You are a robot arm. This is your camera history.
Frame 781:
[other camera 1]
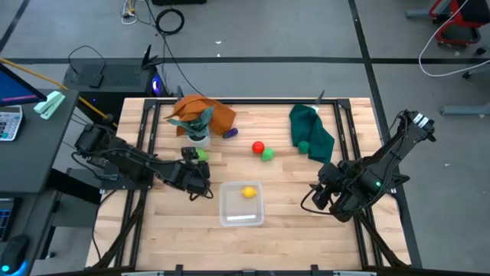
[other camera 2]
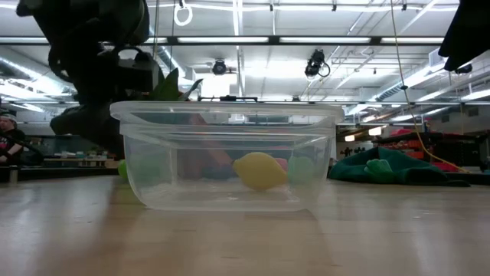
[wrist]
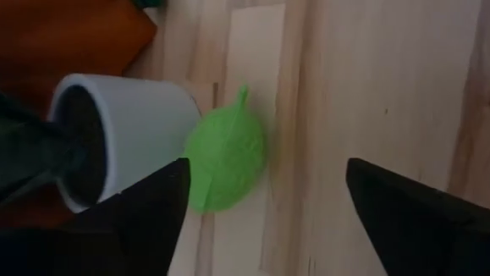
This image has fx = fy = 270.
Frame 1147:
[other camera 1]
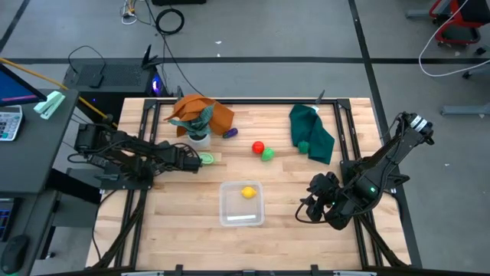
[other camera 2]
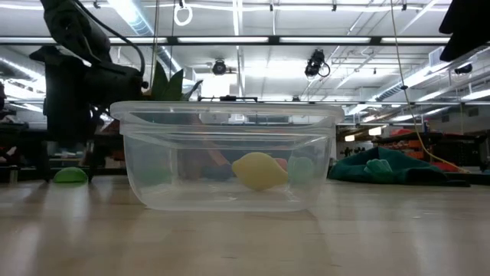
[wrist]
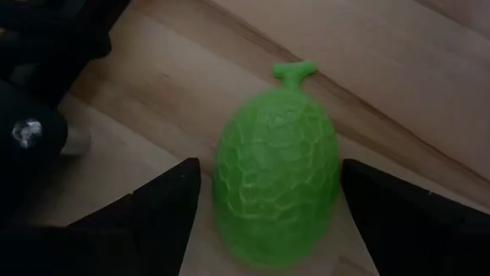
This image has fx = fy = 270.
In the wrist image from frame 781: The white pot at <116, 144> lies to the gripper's left.
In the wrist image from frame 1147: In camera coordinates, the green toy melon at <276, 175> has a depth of 8.8 cm.
